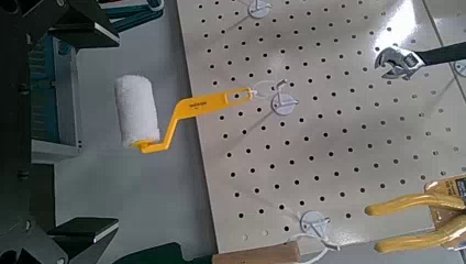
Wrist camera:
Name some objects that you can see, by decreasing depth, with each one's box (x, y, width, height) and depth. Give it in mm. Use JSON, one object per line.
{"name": "white round hook", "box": [270, 79, 29, 37], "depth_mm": 359}
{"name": "white pegboard", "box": [178, 0, 288, 252], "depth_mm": 347}
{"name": "white round hook", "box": [300, 211, 30, 28], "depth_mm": 324}
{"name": "yellow paint roller", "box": [114, 75, 139, 79], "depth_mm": 264}
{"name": "yellow handled pliers", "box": [365, 193, 101, 60], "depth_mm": 242}

